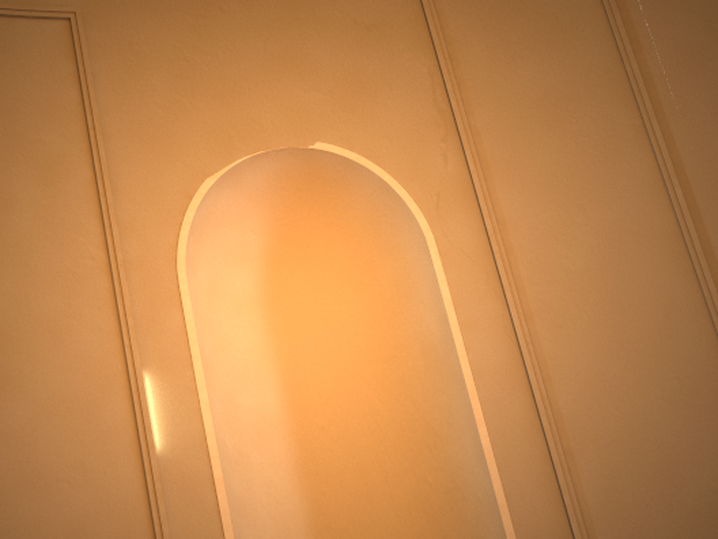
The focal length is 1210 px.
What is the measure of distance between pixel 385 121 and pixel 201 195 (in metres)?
0.77

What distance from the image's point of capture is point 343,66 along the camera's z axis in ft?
15.4

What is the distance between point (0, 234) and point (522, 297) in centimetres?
184

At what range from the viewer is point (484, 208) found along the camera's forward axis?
446 cm

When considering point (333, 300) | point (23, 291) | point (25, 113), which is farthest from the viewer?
point (333, 300)

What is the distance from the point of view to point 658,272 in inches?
171

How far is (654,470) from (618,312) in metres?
0.57

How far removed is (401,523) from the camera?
4447mm

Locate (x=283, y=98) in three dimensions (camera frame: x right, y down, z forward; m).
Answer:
(-0.29, -0.65, 4.59)

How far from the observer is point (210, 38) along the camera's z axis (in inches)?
182

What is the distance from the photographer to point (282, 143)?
4517 millimetres

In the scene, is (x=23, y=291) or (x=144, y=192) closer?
(x=23, y=291)

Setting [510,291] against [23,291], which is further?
[510,291]

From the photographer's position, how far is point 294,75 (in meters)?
4.64

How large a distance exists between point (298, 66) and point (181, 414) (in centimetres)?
147

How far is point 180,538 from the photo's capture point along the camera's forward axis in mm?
3832

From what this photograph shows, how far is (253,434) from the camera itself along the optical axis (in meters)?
4.45

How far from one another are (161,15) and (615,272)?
1.96 meters

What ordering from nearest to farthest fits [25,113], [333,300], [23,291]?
[23,291], [25,113], [333,300]

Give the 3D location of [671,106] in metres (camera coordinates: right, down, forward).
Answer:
(1.15, -0.60, 4.52)

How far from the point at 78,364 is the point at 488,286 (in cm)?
148

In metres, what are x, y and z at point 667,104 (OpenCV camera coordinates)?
(1.13, -0.61, 4.53)

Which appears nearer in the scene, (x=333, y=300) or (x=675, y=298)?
(x=675, y=298)
